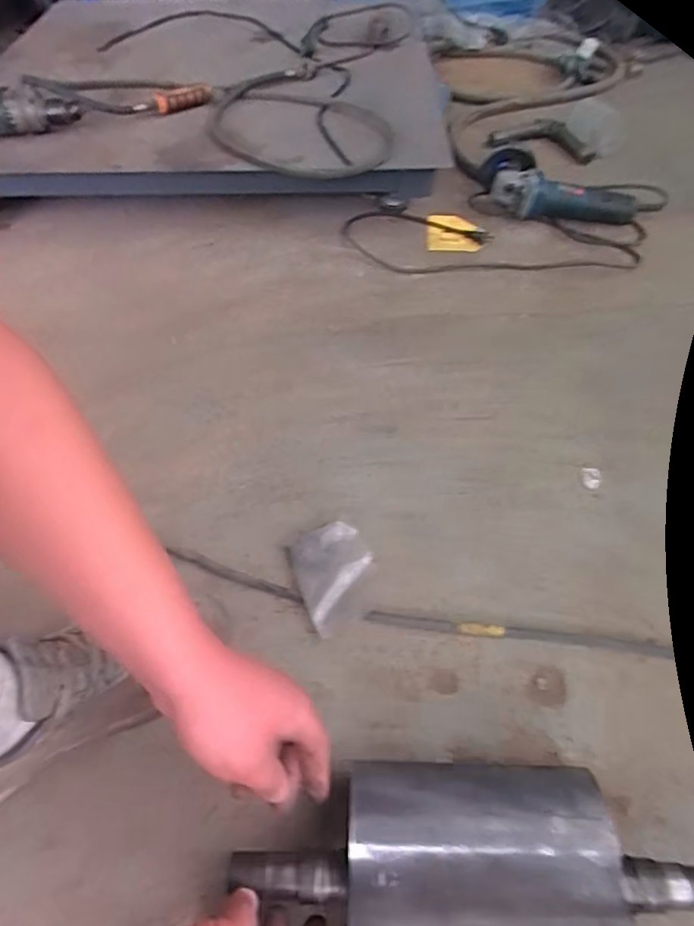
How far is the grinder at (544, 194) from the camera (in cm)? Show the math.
Edges: (484, 161), (632, 222)
True span ~ 29.8 cm
Apparent span = sqrt((632 - 484)**2 + (222 - 161)**2) = 160 px
Focal length ~ 540 px
Distance = focal length * true span / apparent span = 540 * 29.8 / 160 = 100.6 cm
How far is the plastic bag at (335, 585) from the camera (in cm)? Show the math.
Edges: (316, 528), (354, 616)
True span ~ 10.6 cm
Apparent span = sqrt((354 - 316)**2 + (616 - 528)**2) = 96 px
Distance = focal length * true span / apparent span = 540 * 10.6 / 96 = 59.6 cm
